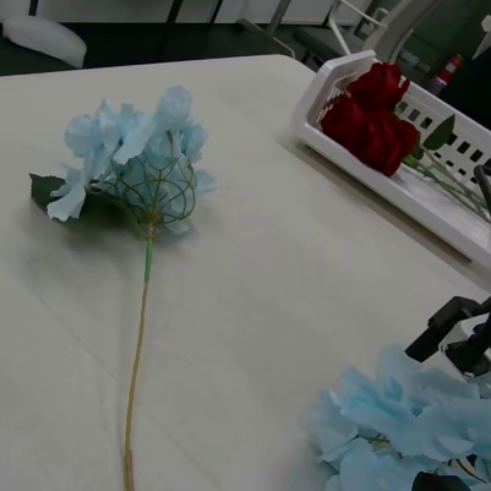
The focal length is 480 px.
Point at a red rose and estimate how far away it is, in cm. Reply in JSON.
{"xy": [381, 86], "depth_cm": 72.9}
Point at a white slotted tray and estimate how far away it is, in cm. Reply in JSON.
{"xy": [469, 143], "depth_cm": 81.2}
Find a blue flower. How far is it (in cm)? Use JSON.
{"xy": [153, 168], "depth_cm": 38.7}
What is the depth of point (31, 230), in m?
0.389
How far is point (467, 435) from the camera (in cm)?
26.7
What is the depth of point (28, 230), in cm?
38.9
